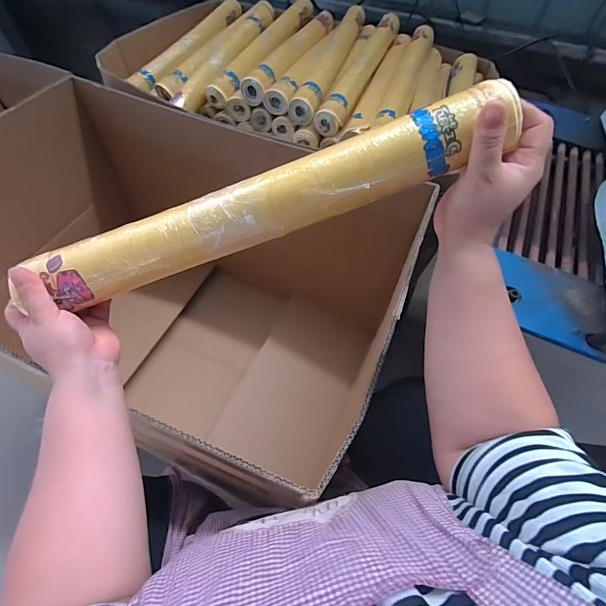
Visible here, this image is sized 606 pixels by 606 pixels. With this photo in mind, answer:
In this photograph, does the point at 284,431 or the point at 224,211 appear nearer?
the point at 224,211

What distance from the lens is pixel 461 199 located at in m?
0.32

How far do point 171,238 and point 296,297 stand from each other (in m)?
0.86

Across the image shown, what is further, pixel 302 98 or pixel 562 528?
pixel 302 98

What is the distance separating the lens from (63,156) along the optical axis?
93.2 cm

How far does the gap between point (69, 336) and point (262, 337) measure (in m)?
0.81

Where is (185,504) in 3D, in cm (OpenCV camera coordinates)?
(-19.4, 33.2, 58.5)

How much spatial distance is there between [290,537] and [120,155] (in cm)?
111.8

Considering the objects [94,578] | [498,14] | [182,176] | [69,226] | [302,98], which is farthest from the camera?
[498,14]

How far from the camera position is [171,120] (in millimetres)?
1008

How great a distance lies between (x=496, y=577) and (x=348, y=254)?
3.372 ft

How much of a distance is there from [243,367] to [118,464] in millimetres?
767

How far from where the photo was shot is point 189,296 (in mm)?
1202

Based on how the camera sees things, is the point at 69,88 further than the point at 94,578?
Yes

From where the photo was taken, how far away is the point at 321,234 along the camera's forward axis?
118.4cm

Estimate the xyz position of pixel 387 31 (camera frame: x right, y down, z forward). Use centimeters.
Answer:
(24.1, -77.2, 100.9)

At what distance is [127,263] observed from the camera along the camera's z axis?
0.34 meters

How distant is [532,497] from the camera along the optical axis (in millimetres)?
251

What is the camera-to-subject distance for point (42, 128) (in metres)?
0.87

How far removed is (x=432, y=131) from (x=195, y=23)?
1214mm

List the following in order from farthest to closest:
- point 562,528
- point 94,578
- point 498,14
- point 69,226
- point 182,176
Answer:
point 498,14 → point 182,176 → point 69,226 → point 94,578 → point 562,528

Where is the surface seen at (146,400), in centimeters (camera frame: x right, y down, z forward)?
(-44.0, 27.4, 99.3)

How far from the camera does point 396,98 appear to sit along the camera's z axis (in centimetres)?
91.6
